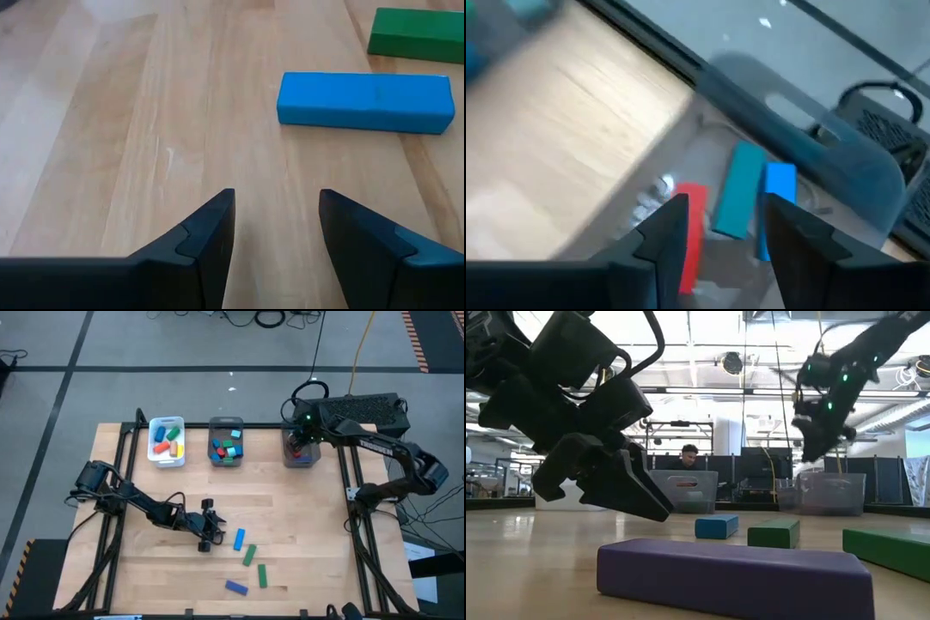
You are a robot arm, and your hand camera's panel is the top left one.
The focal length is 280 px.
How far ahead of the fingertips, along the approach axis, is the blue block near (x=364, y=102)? That'd be 3.0 cm.
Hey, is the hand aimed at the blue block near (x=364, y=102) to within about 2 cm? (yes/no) no
